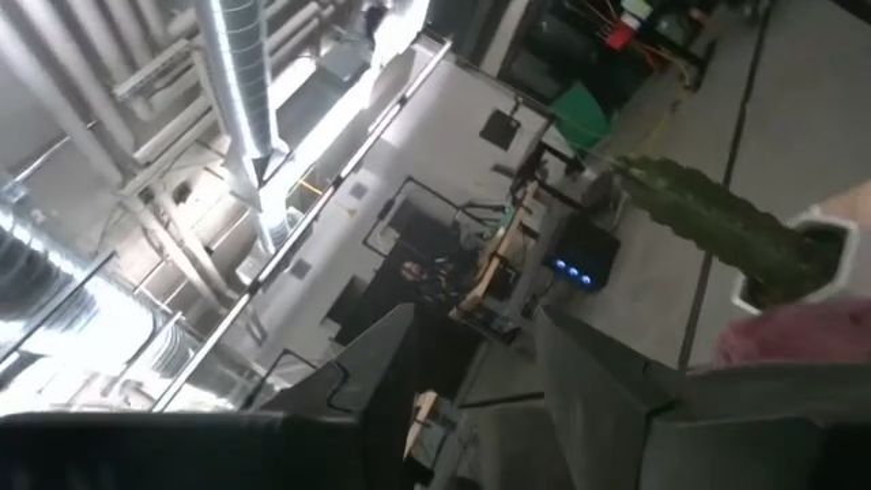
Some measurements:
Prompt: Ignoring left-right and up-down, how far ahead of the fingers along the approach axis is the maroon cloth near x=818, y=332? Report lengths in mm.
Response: Approx. 203 mm.

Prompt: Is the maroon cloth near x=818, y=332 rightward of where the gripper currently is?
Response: yes

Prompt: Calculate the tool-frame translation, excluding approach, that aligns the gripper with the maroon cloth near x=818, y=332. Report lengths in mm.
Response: Right 286 mm / down 122 mm.

